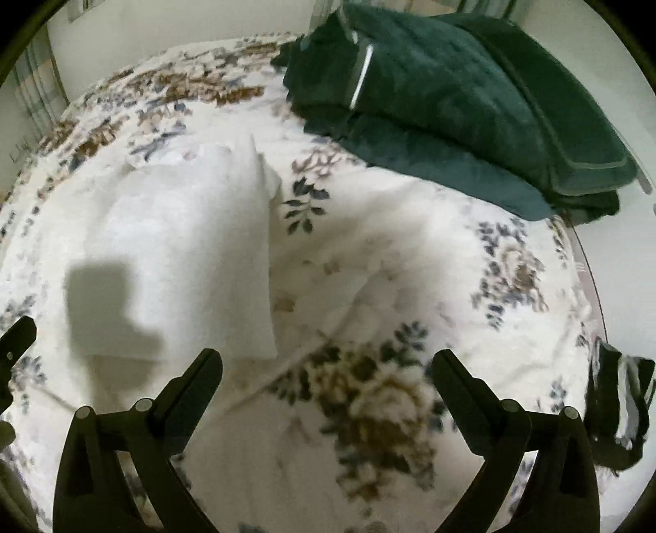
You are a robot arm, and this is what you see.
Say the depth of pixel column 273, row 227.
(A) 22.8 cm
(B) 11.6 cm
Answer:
(A) 22.8 cm
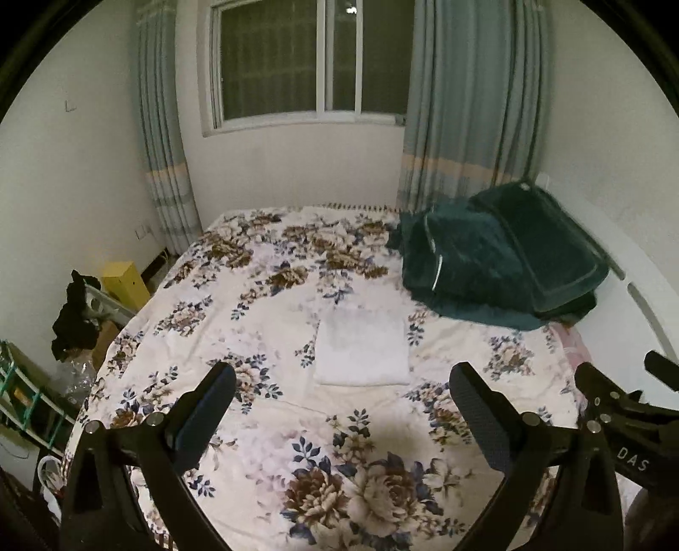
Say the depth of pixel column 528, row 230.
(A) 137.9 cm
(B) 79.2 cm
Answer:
(B) 79.2 cm
